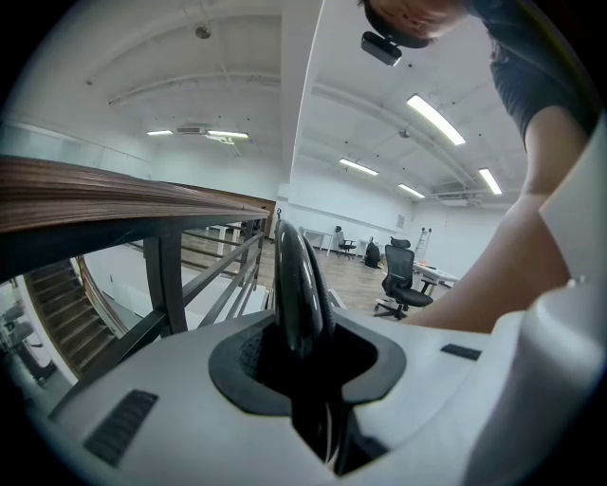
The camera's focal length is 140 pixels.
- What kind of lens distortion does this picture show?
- Fisheye, with dark corners
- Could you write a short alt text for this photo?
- A wide-angle view past a gripper shows a person leaning in beside a stair railing in a bright, white-walled office.
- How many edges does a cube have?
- Twelve
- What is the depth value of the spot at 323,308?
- about 0.3ft
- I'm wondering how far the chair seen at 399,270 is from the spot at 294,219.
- about 13.2ft
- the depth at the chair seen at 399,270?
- about 5.8ft
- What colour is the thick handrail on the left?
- The handrail is brown.
